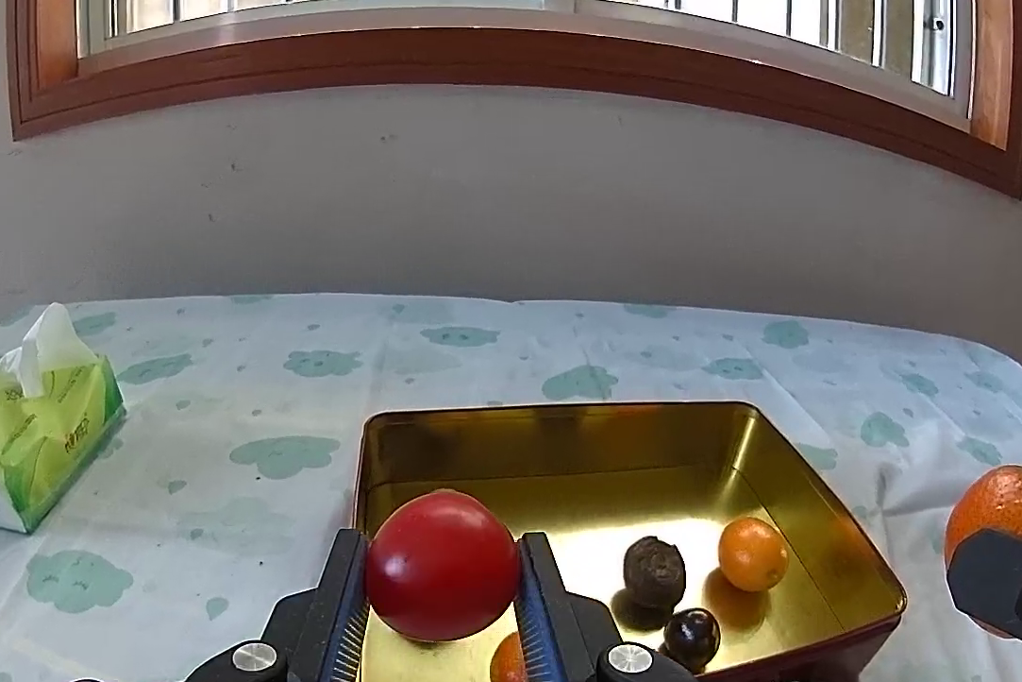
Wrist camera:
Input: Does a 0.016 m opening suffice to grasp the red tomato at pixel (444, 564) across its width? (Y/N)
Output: N
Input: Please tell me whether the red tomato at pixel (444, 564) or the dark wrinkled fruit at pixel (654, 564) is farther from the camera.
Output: The dark wrinkled fruit
